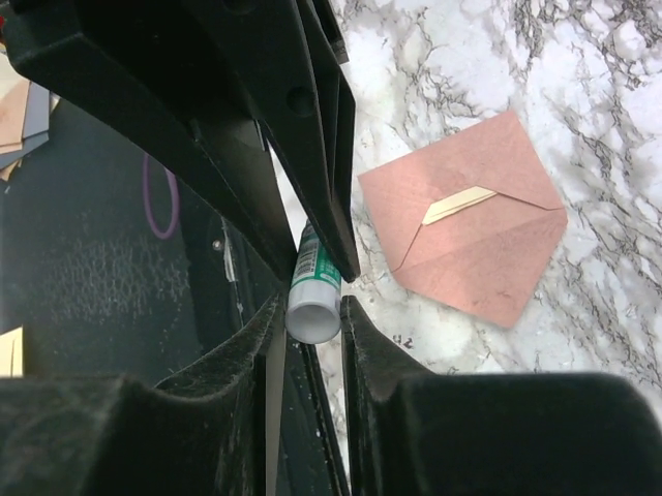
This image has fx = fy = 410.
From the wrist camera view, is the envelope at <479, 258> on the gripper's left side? No.
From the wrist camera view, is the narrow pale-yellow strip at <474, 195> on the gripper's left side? No.
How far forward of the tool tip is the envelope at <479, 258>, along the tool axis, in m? Still 0.149 metres.
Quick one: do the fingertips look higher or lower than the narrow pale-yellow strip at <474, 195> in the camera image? The fingertips are lower in the camera image.
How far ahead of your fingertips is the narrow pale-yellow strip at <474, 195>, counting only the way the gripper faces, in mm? Around 205 millimetres to go.
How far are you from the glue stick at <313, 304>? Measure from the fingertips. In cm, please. About 1.3 centimetres.
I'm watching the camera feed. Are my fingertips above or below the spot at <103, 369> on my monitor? The fingertips appear above the spot at <103, 369> in the frame.
